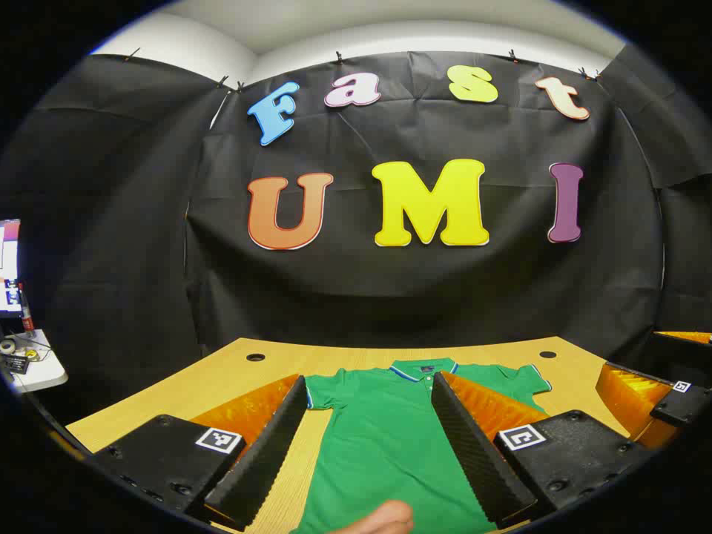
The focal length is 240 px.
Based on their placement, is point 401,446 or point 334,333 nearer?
point 401,446

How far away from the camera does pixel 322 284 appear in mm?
683

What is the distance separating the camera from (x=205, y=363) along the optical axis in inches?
19.15

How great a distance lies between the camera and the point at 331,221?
689 millimetres

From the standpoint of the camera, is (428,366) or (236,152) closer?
(428,366)

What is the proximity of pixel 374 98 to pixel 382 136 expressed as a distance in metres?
0.20

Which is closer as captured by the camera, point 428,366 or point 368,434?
point 368,434

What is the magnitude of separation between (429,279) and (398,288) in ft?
0.31

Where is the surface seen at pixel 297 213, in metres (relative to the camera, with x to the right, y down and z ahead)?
(-0.183, -0.189, 0.703)

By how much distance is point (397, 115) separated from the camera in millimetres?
643

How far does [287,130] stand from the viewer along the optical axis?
2.300 ft

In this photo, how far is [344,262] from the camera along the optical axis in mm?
680

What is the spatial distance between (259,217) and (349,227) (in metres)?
0.30

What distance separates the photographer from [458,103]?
577mm

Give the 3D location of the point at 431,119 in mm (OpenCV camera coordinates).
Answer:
(240, -553, 615)

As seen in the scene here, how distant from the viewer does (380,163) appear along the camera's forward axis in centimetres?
66.6

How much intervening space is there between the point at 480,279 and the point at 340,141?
2.203 ft

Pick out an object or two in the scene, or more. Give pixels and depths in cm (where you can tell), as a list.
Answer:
- green shirt (384, 446): 25.3 cm
- side table (35, 367)
- wooden table (202, 386): 38.1 cm
